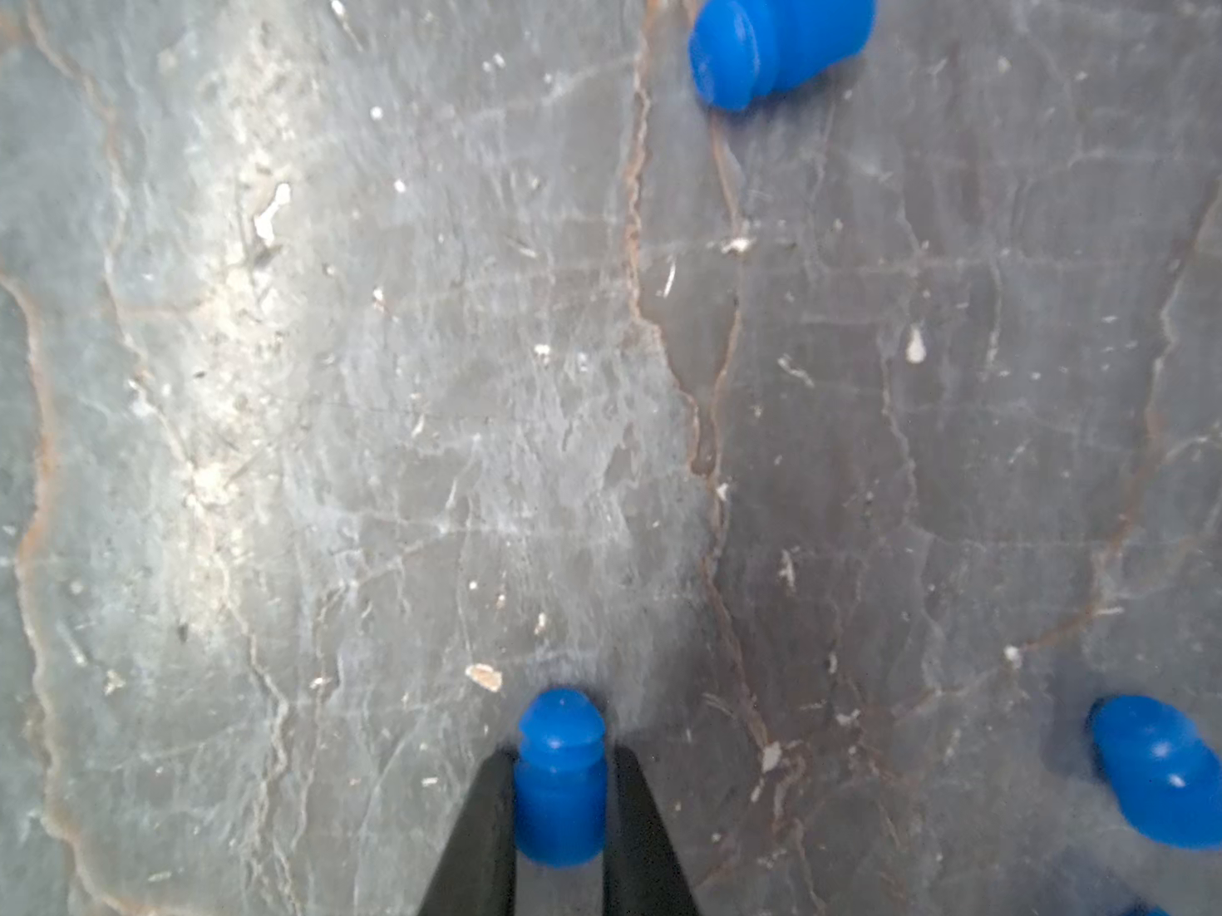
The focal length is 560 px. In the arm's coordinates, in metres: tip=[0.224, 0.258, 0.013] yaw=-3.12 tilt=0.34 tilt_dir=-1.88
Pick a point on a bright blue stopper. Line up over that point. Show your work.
Bright blue stopper: pixel (756, 43)
Where the gripper would land: (551, 802)
Offset right in the image ~ 0.025 m
Offset up in the image ~ 0.107 m
Image right, in the arm's axes = (cos(yaw), sin(yaw)) = (cos(-3.12), sin(-3.12)) = (-1.000, -0.022)
Image up, in the arm's axes = (-sin(yaw), cos(yaw)) = (0.022, -1.000)
Move = offset right * image right + offset up * image up = 0.025 * (-1.000, -0.022) + 0.107 * (0.022, -1.000) = (-0.023, -0.108) m
Goal = tip + move = (0.224, 0.258) + (-0.023, -0.108) = (0.201, 0.150) m
Length of the move = sqrt((-0.023)**2 + (-0.108)**2) = 0.110 m
Lined up already (within 0.02 m)? 0.110 >= 0.02, so no
